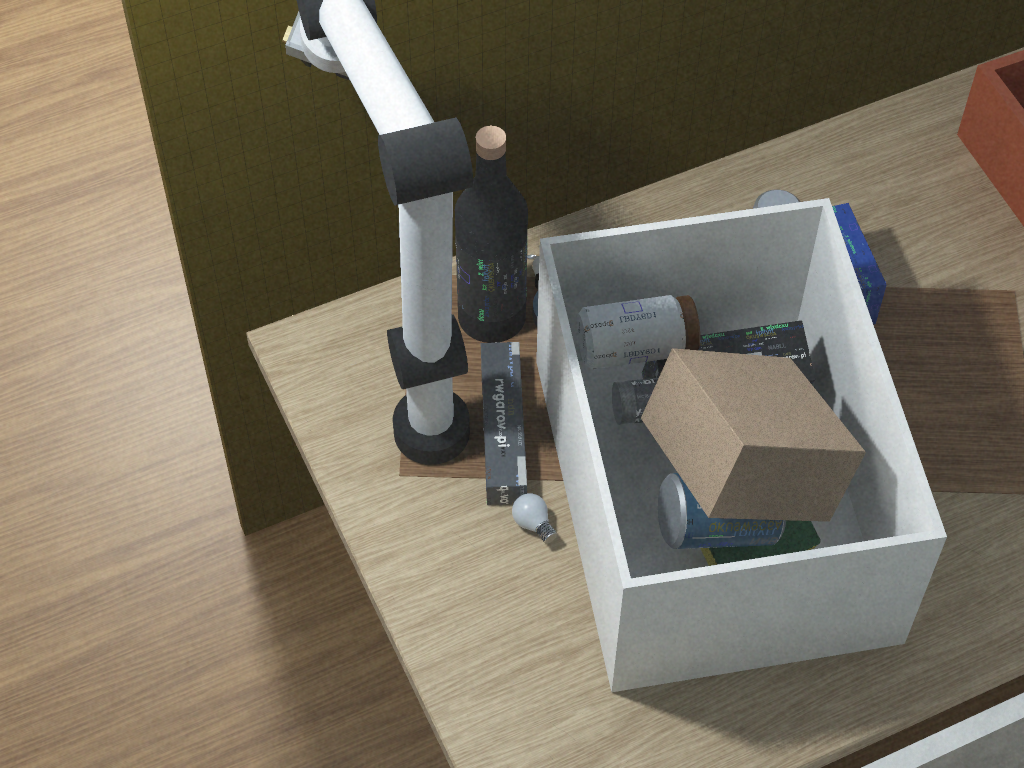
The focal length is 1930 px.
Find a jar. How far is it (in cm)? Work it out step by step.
Position in the image: (637, 330)
Edges: (578, 339), (698, 322)
Span in pixels = √((698 − 578)² + (339 − 322)²) = 121 px
True span ≈ 12.1 cm
Distance = focal length × true span ÷ span in pixels = 1930 × 12.1 ÷ 121 = 193.0 cm
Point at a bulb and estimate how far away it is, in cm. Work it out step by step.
Position in the image: (533, 516)
Edges: (517, 498), (555, 536)
Span in pixels = √((555 − 517)² + (536 − 498)²) = 54 px
True span ≈ 5.6 cm
Distance = focal length × true span ÷ span in pixels = 1930 × 5.6 ÷ 54 = 200.1 cm
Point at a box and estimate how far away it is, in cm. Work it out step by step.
Position in the image: (751, 436)
Edges: (649, 429), (860, 446)
Span in pixels = √((860 − 649)² + (446 − 429)²) = 212 px
True span ≈ 20.4 cm
Distance = focal length × true span ÷ span in pixels = 1930 × 20.4 ÷ 212 = 185.7 cm
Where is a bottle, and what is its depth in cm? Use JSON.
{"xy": [491, 246], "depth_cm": 199.1}
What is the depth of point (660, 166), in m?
2.68
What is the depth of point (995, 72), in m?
2.20
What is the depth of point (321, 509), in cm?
298.9
